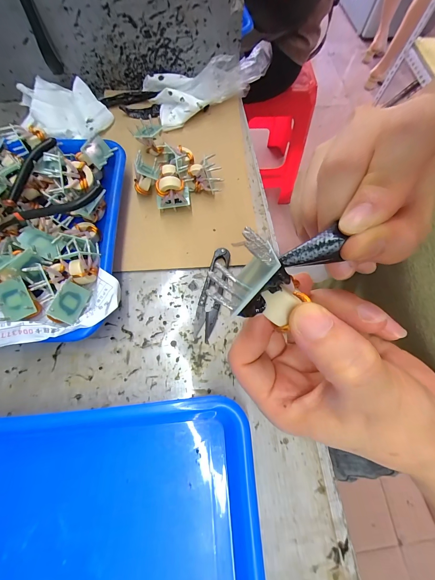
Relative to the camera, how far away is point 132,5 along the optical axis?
296 millimetres

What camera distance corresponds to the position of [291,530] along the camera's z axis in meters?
0.209

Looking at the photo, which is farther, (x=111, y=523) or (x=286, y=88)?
(x=286, y=88)

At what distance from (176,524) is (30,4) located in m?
0.549

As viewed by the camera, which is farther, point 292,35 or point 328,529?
point 292,35

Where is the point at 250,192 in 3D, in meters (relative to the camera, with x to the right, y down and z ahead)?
(0.043, -0.129, 0.333)

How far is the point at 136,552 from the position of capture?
0.656ft

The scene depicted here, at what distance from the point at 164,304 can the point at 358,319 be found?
205 millimetres

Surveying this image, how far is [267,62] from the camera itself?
14.13 inches

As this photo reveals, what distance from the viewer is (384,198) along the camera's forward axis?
94mm

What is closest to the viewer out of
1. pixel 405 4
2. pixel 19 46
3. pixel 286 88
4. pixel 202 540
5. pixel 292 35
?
pixel 202 540

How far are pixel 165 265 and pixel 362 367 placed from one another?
24.0 centimetres

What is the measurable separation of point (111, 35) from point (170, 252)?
0.294 metres

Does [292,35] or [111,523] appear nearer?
[111,523]

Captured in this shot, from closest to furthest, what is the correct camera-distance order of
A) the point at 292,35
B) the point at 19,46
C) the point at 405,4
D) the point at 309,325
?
the point at 309,325
the point at 19,46
the point at 292,35
the point at 405,4

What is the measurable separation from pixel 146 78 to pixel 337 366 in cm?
45.1

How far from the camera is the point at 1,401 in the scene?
9.28 inches

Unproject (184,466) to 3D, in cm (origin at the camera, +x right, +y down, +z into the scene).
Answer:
(-2.9, 15.5, 22.1)

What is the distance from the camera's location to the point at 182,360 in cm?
25.5

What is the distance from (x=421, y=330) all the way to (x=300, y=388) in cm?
10.6

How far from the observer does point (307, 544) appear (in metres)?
0.206

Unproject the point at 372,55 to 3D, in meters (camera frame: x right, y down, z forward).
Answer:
(0.867, -1.309, 1.404)

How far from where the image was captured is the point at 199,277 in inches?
11.36
